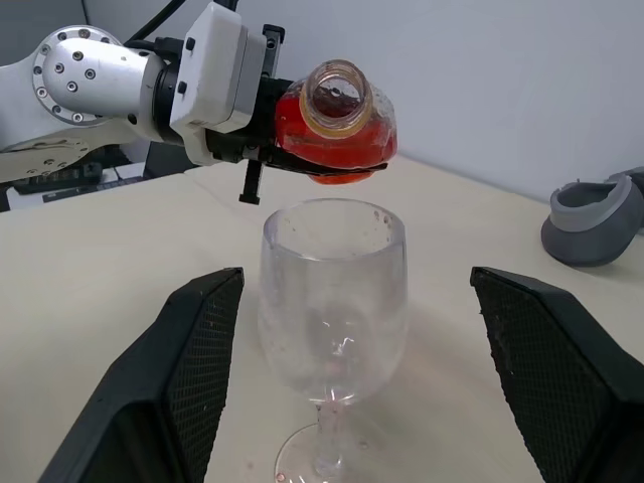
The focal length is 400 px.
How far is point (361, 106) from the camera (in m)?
0.172
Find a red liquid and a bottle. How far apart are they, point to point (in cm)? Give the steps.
Red liquid: pixel (369, 148), depth ≈ 18.7 cm
Bottle: pixel (334, 120), depth ≈ 17.6 cm
Gap in the image plane ≈ 2.0 cm
Depth gap = 18.7 - 17.6 = 1.1 cm
Distance = sqrt(gap in the image plane^2 + depth gap^2) = sqrt(2.0^2 + 1.1^2) = 2.3 cm
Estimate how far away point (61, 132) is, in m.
0.232
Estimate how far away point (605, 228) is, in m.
0.421
